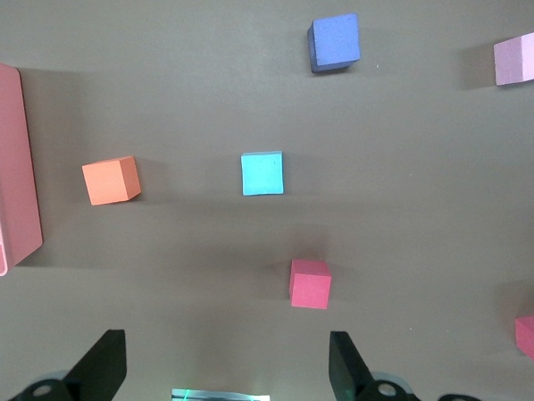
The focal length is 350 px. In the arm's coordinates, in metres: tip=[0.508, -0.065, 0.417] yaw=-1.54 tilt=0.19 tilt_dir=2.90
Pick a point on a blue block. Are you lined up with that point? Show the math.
Blue block: at (332, 35)
Going straight down, the gripper lands at: (256, 183)
Gap right in the image ≈ 0.105 m
Gap up in the image ≈ 0.200 m
Image right, in the arm's axes = (cos(yaw), sin(yaw)) = (cos(-1.54), sin(-1.54)) = (0.031, -1.000)
Image up, in the arm's axes = (-sin(yaw), cos(yaw)) = (1.000, 0.031)
Move = gap right * image right + gap up * image up = 0.105 * (0.031, -1.000) + 0.200 * (1.000, 0.031) = (0.203, -0.099) m
Goal = tip + move = (0.508, -0.065) + (0.203, -0.099) = (0.711, -0.164) m
Distance to move = sqrt(0.203^2 + (-0.099)^2) = 0.226 m
Lined up (within 0.02 m)? 0.226 >= 0.02, so no
